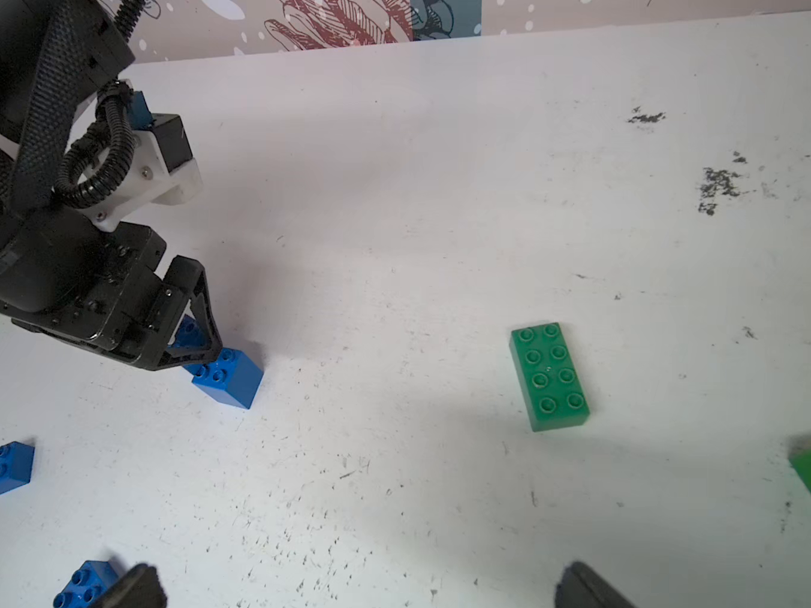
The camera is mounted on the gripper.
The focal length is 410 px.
When the wrist drifts right in the image from above the small blue brick at pixel 4,464, is it going toward or away from the blue square brick at pixel 228,379? Answer in JSON.
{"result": "toward"}

To move the small blue brick at pixel 4,464 off the picture by the shortest route, should it be slid right or left? Answer in JSON.
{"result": "left"}

Swinging the camera left or right: which one points it more away from the blue square brick at pixel 228,379? Answer in JSON.
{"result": "right"}

